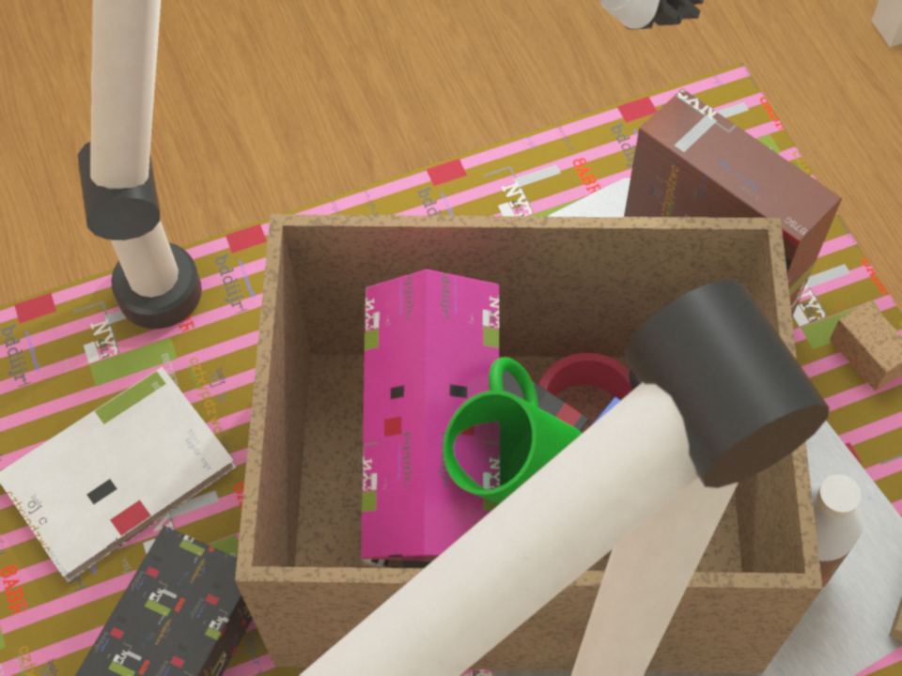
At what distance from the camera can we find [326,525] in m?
1.196

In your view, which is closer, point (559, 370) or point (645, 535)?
point (645, 535)

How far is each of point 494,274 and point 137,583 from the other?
382 mm

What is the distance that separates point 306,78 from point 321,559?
4.004 ft

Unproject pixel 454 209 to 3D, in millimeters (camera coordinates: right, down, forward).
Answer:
(3, -125, 1353)

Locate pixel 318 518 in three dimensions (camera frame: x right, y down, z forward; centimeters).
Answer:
(-11.4, 15.7, 119.9)

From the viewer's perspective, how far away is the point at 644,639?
2.395 ft

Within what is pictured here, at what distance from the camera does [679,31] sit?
2269 mm

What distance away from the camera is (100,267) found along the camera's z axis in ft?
6.783

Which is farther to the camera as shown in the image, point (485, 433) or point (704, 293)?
point (485, 433)

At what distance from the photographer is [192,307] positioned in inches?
50.87

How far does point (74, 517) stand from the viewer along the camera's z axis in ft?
3.899

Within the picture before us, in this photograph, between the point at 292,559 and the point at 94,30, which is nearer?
the point at 94,30

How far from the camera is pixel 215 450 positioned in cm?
121.7

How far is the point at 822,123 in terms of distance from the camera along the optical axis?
2177mm

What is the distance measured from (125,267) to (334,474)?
0.263 meters

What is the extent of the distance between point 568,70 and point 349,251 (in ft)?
3.952
